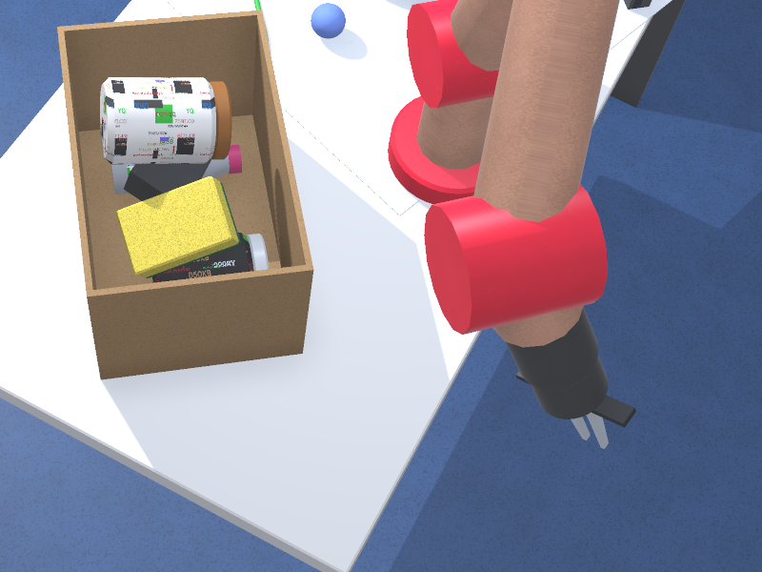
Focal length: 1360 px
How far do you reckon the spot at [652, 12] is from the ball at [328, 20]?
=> 40 cm.
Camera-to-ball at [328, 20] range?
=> 153 cm.
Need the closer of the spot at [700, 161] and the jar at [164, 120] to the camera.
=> The jar at [164, 120].
